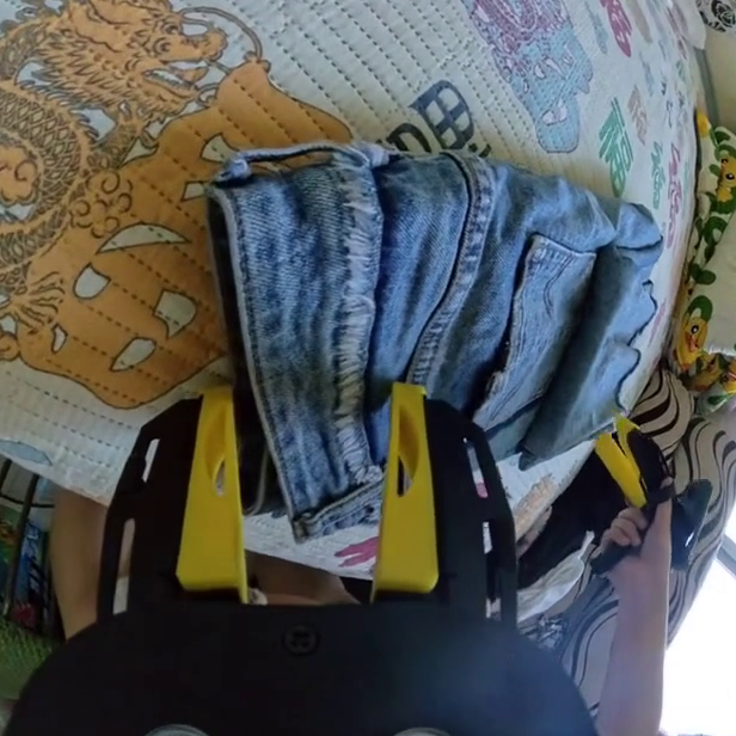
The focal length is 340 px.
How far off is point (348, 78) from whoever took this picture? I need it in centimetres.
About 12.4 cm.
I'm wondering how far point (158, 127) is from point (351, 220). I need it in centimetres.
About 8.9 cm.
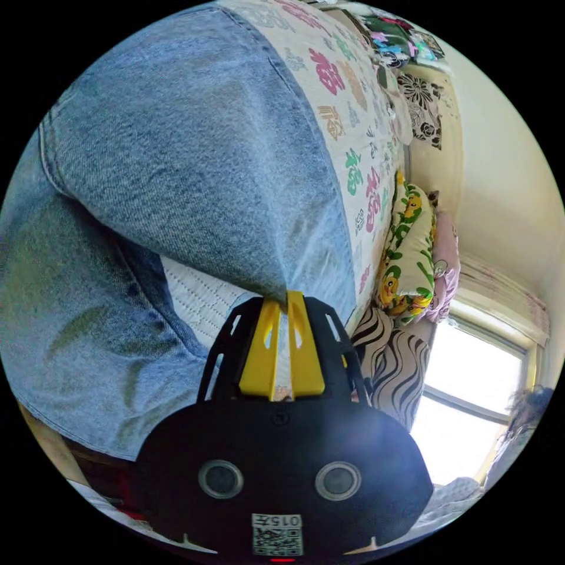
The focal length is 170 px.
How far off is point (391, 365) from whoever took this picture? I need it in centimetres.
About 78.2 cm.
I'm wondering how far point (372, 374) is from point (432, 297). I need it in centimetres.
About 55.4 cm.
